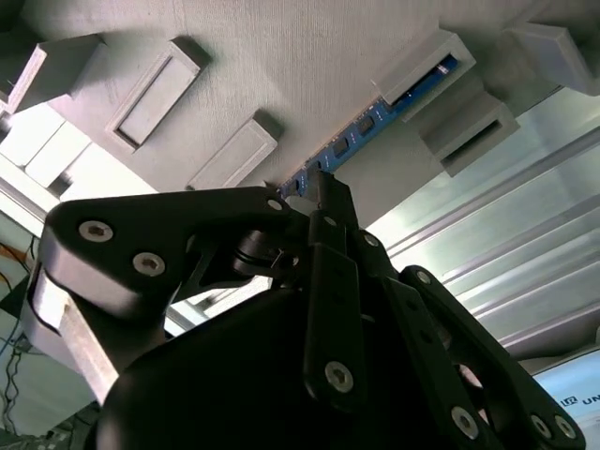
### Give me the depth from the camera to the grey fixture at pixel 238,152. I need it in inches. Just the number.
7.2

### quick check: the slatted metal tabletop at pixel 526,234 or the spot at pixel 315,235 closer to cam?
spot at pixel 315,235

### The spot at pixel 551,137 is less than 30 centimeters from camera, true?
yep

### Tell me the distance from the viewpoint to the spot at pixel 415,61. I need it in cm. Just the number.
15.3

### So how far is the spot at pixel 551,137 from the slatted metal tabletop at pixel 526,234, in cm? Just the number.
6.1

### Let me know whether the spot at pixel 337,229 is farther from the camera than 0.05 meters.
yep

